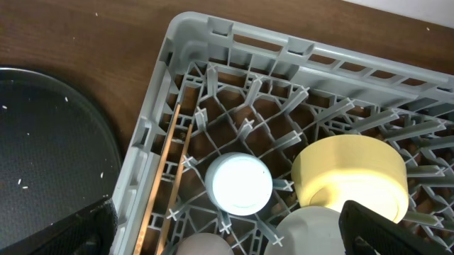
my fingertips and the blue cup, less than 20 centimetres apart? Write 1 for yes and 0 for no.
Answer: 1
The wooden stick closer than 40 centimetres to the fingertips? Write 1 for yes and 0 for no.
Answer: 1
